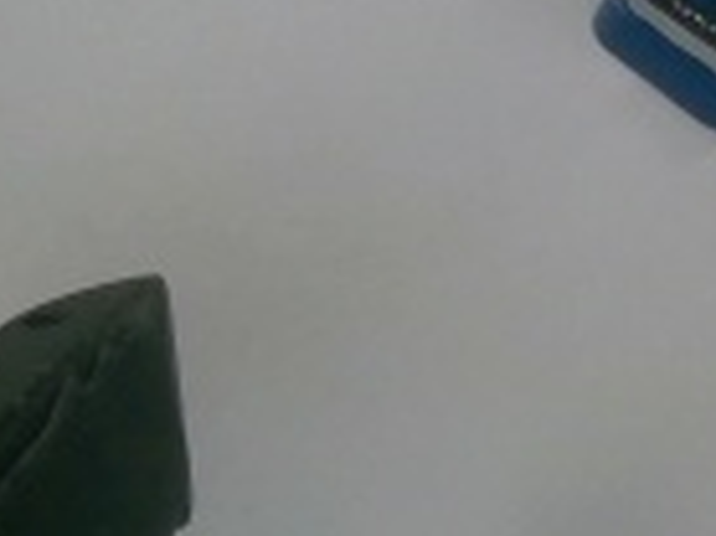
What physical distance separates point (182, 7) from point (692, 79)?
4.63 inches

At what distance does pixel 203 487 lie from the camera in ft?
0.601

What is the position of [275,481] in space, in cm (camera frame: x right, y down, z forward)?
(-1.2, 3.4, 18.3)

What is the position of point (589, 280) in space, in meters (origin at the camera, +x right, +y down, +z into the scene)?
(0.045, 0.003, 0.213)

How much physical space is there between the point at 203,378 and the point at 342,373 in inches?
0.91

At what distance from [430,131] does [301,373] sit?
0.226ft

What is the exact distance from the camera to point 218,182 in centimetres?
22.8

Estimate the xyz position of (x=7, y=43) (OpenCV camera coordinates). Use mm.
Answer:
(-73, -48, 255)

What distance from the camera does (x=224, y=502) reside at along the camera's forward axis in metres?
0.181

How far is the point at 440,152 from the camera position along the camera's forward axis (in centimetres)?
23.6

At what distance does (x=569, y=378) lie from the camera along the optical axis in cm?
19.7

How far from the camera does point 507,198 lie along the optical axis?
227mm

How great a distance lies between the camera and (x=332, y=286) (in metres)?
0.211

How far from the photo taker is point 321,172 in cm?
23.1

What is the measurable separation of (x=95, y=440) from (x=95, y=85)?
177mm

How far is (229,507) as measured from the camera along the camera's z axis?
18.1 centimetres

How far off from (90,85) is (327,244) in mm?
67
